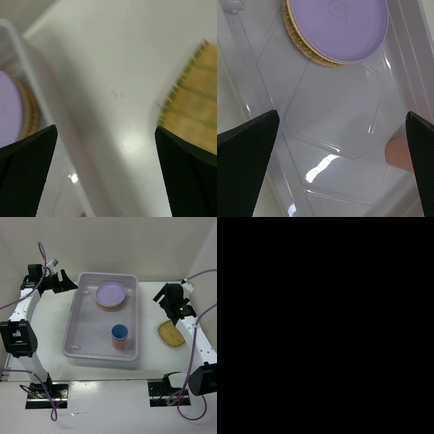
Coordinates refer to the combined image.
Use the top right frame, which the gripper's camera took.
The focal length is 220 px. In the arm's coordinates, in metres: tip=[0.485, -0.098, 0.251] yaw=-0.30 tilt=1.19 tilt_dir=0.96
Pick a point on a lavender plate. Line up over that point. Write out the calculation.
Lavender plate: pixel (337, 5)
Spot straight below the gripper: (251, 125)
Offset right in the image ≈ 0.113 m
Offset up in the image ≈ 0.213 m
Image right, in the arm's axes = (cos(yaw), sin(yaw)) = (cos(-0.30), sin(-0.30)) = (0.955, -0.296)
Image up, in the arm's axes = (-sin(yaw), cos(yaw)) = (0.296, 0.955)
Move = offset right · image right + offset up · image up = 0.113 · (0.955, -0.296) + 0.213 · (0.296, 0.955) = (0.171, 0.170) m
Target = tip + move = (0.485, -0.098) + (0.171, 0.170) = (0.656, 0.072) m
Length of the move = √(0.171² + 0.170²) = 0.241 m
Lined up before the move (within 0.02 m)? 0.241 ≥ 0.02, so no
